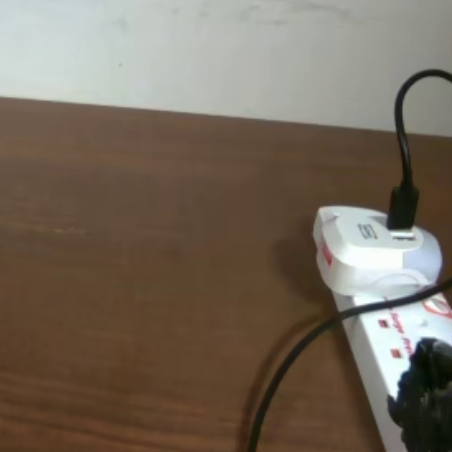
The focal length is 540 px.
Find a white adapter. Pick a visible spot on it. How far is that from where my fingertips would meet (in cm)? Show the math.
Where the fingertips would meet: pixel (154, 361), depth ≈ 9.5 cm
White adapter: pixel (378, 263), depth ≈ 32.3 cm
Forward = object depth − fingertip depth = 32.3 − 9.5 = 22.8 cm
Right of the fingertips ≈ 13.5 cm
Down from the fingertips ≈ 2.5 cm
Distance = √(forward² + right² + down²) = √(22.8² + 13.5² + 2.5²) = 26.6 cm
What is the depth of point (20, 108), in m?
0.614
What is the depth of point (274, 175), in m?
0.510
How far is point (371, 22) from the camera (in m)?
0.562
